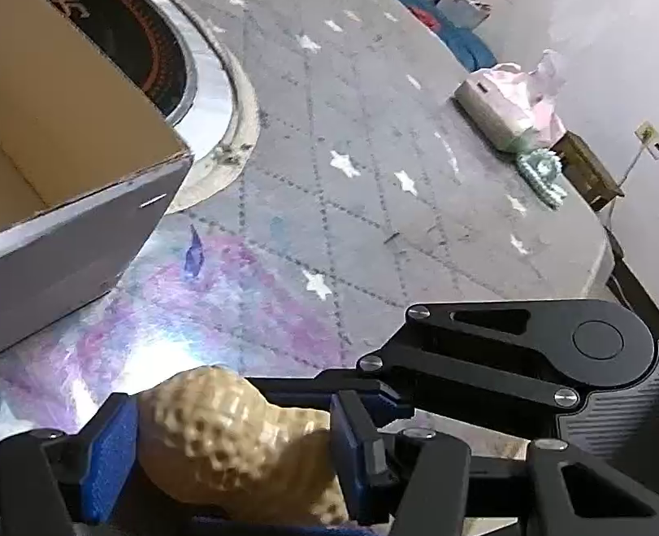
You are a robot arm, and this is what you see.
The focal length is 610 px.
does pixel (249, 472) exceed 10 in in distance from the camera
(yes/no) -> No
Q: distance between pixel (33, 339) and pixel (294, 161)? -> ~197 mm
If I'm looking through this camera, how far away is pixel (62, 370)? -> ~175 mm
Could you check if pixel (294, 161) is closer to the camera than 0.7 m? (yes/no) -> Yes
